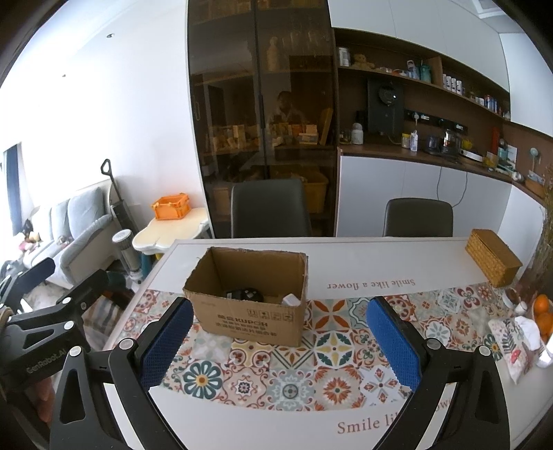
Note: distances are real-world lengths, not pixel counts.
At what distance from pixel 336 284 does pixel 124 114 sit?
84.38 inches

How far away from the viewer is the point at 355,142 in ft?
3.882

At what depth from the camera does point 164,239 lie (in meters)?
1.341

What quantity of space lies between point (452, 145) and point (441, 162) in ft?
1.063

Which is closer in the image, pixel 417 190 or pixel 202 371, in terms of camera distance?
pixel 202 371

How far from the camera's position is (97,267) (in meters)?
1.462

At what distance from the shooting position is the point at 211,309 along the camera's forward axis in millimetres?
392

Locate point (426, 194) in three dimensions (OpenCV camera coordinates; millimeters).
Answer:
(895, -268, 1056)

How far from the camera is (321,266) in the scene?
2.141 ft

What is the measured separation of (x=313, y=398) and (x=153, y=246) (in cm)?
135.8

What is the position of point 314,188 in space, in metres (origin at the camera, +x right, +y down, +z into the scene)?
(0.221, -0.317, 1.312)

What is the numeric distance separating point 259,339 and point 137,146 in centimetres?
193.9

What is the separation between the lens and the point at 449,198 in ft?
3.382

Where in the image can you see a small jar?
[512, 297]

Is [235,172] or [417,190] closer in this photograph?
[417,190]

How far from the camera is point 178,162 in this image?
5.104 ft

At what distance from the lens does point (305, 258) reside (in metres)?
0.454

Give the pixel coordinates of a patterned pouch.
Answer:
(512, 346)

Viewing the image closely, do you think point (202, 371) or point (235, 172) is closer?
point (202, 371)

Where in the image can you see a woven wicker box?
(492, 258)
